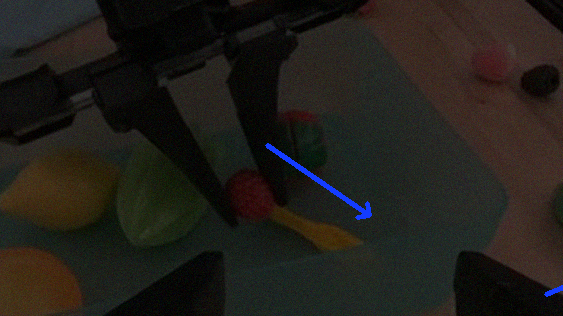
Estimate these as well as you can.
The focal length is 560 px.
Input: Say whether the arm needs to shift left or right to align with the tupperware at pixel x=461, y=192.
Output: right
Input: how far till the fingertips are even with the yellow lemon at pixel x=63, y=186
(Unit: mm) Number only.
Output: 168
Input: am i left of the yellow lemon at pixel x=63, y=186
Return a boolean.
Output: False
